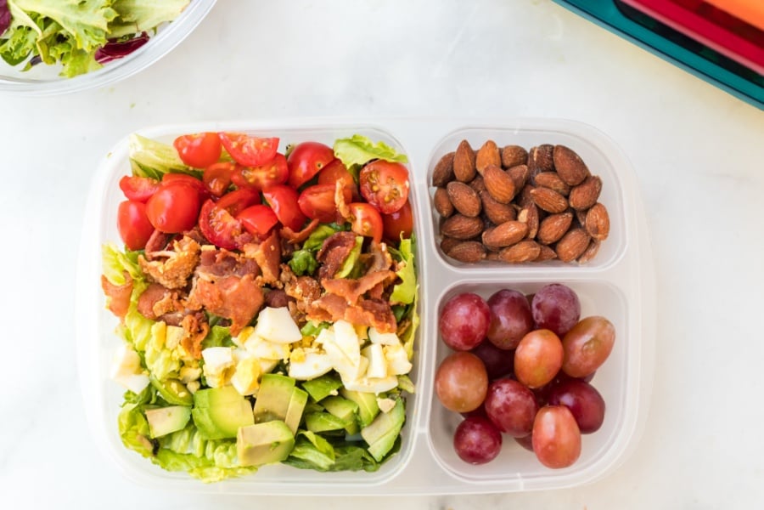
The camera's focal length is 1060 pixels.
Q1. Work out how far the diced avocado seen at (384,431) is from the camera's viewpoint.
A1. That's 0.423 metres.

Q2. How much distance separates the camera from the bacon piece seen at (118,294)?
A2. Somewhere near 0.423 metres.

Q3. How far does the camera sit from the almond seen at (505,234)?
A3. About 0.426 metres.

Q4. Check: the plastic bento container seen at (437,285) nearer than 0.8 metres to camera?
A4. Yes.

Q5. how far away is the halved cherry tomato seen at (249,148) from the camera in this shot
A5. 0.422 metres, roughly.

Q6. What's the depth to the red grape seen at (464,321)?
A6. 0.416 metres.

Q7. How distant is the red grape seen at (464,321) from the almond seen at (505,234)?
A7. Straight line: 0.040 metres.

